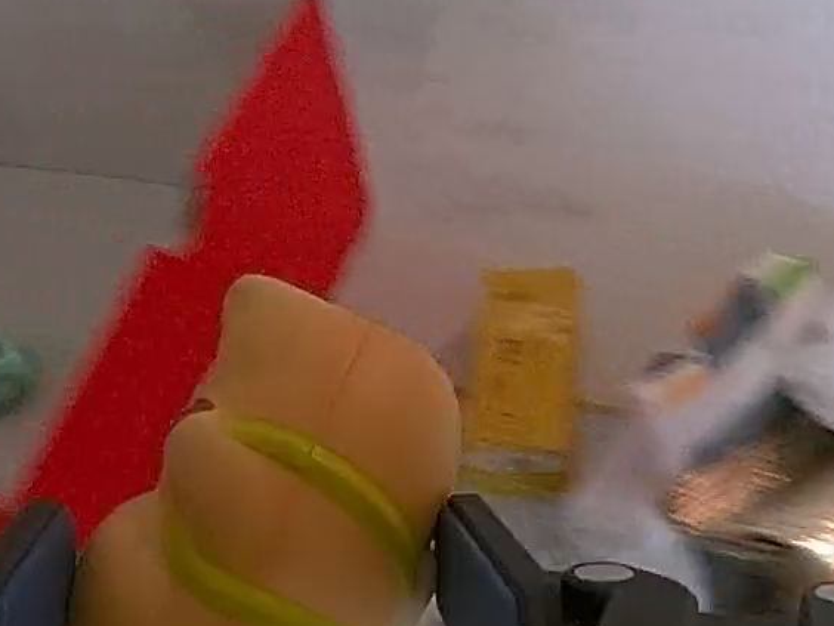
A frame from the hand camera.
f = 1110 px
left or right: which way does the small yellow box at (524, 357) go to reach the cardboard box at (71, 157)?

left

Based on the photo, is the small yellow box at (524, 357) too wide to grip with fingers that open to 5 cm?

Nope.

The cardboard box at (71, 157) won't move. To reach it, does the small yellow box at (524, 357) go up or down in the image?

up

